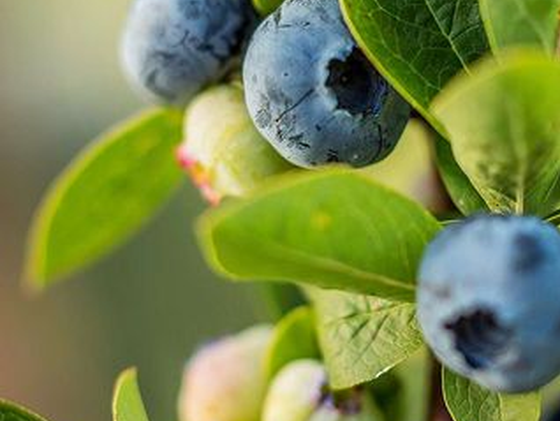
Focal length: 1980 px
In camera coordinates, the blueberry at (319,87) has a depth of 17.2cm.
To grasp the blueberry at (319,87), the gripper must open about 1.5cm.
